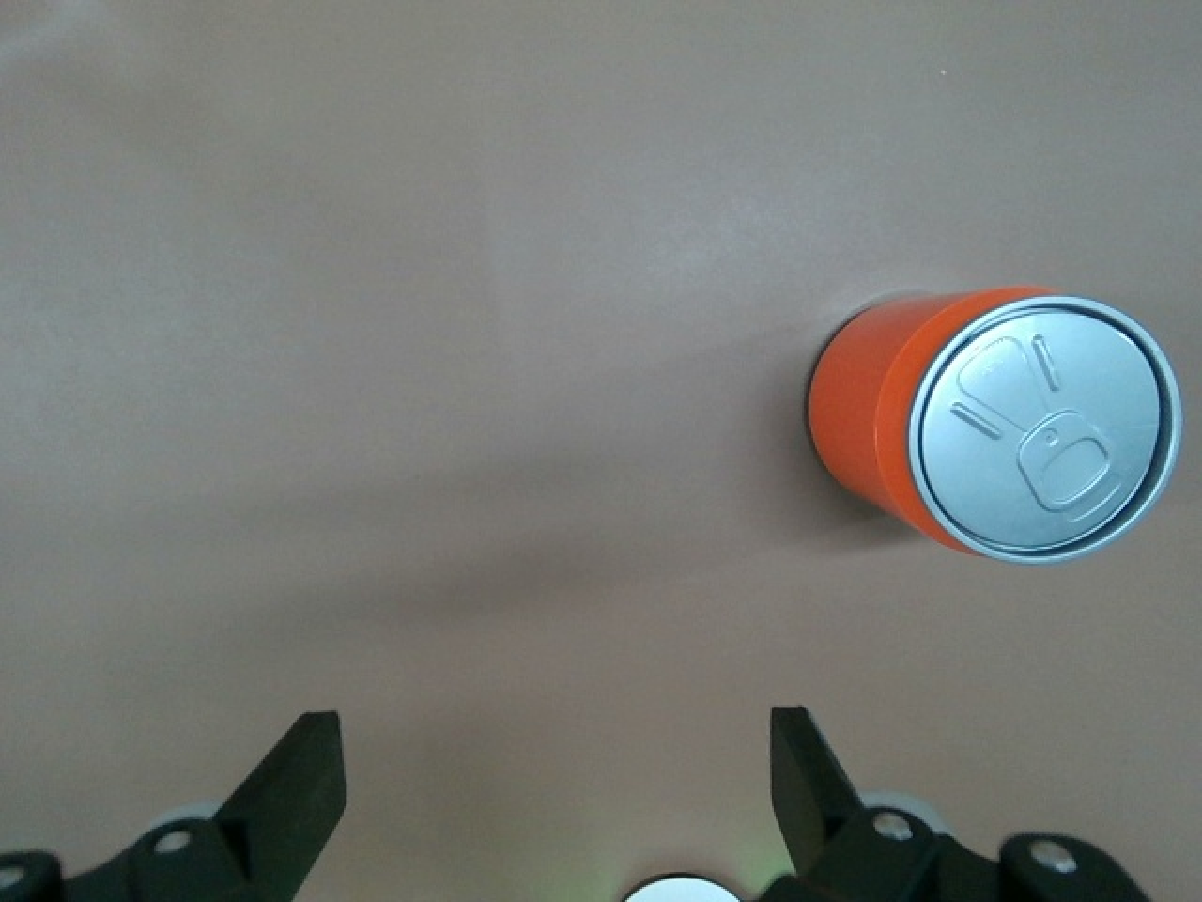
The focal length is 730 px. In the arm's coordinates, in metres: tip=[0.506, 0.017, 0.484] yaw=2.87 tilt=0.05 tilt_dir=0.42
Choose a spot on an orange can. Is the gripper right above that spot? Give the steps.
Orange can: at (1007, 418)
Where the gripper would land: (610, 438)
Error right in the image ≈ 0.247 m
Error up in the image ≈ 0.037 m
Image right, in the arm's axes = (cos(yaw), sin(yaw)) = (cos(2.87), sin(2.87)) = (-0.963, 0.268)
Image up, in the arm's axes = (-sin(yaw), cos(yaw)) = (-0.268, -0.963)
Move = error right * image right + error up * image up = 0.247 * (-0.963, 0.268) + 0.037 * (-0.268, -0.963) = (-0.248, 0.031) m
New position = tip + move = (0.506, 0.017) + (-0.248, 0.031) = (0.258, 0.048) m
Distance to move = sqrt((-0.248)^2 + 0.031^2) = 0.250 m
Lined up (within 0.02 m)? 0.250 >= 0.02, so no
